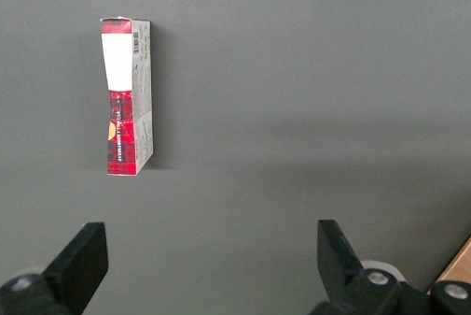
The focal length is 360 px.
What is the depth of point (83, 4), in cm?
51.5
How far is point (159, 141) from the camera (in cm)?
56.5
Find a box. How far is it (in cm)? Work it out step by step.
Position in the image: (126, 35)
Edges: (125, 17), (129, 174)
Size in pixels = √((129 - 125)² + (174 - 17)²) = 157 px
Physical size ≈ 20.4 cm
Distance from the camera = focal length × physical size / size in pixels = 360 × 20.4 / 157 = 46.8 cm
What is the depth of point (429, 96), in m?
0.55
